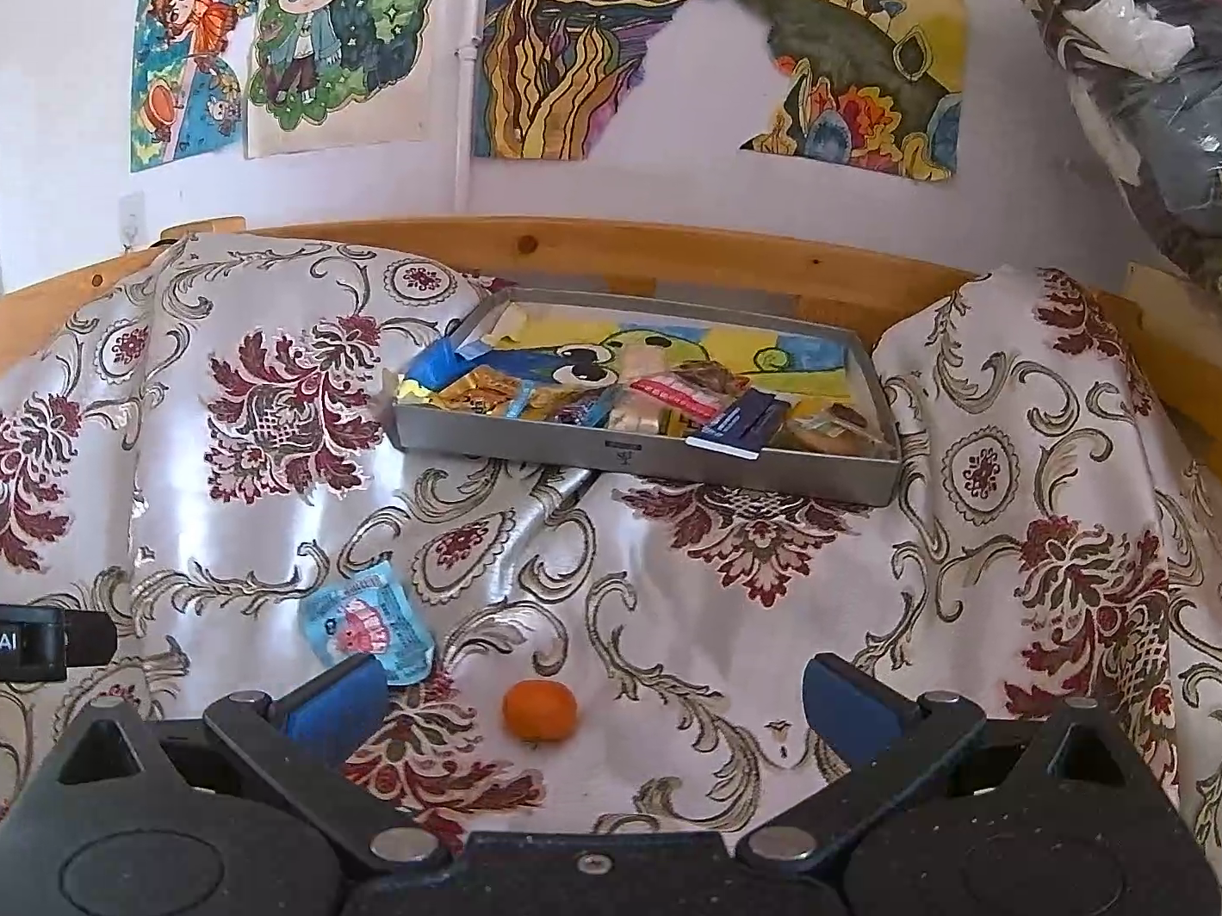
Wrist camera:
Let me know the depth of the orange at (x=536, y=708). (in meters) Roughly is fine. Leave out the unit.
0.31

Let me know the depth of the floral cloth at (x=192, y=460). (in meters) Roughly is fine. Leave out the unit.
0.38

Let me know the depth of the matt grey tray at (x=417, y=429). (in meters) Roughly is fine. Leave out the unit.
0.45

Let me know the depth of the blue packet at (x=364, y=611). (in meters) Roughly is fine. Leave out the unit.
0.36

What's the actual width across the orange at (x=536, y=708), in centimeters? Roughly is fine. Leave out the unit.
4

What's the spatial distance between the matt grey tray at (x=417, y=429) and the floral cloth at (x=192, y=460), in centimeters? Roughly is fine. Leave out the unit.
17

